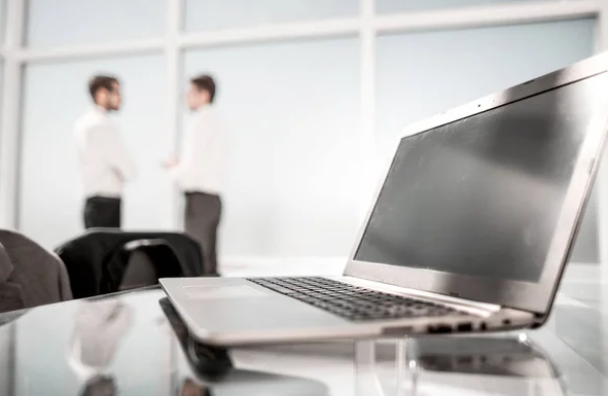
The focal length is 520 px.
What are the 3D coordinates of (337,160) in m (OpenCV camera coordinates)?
(0.22, -0.24, 3.46)

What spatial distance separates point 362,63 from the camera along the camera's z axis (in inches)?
134

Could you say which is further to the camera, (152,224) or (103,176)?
(152,224)

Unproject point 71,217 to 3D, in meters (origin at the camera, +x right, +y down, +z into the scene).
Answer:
(-1.71, 0.14, 3.86)

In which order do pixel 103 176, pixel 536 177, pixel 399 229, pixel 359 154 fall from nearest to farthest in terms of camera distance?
pixel 536 177, pixel 399 229, pixel 103 176, pixel 359 154

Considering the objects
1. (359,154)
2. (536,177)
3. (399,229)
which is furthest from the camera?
(359,154)

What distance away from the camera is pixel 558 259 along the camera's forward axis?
15.0 inches

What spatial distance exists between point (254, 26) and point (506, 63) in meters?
1.64

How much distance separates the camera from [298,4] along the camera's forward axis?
11.6ft

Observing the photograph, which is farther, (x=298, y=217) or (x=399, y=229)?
(x=298, y=217)

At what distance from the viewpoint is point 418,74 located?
3.35 metres

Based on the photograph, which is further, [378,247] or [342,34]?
[342,34]

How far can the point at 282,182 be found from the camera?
11.7 feet

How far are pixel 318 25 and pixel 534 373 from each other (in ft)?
10.9

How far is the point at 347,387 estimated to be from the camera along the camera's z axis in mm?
321

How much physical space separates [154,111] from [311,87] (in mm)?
1136

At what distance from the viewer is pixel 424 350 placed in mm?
418

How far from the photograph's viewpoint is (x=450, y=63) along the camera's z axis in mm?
3298

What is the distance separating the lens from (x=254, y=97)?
3554 mm

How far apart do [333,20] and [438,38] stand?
0.69 m

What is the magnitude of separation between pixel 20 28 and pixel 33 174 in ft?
3.60

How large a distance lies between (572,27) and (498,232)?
3258mm

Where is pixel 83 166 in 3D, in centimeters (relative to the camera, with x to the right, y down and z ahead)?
(-120, -17, 285)
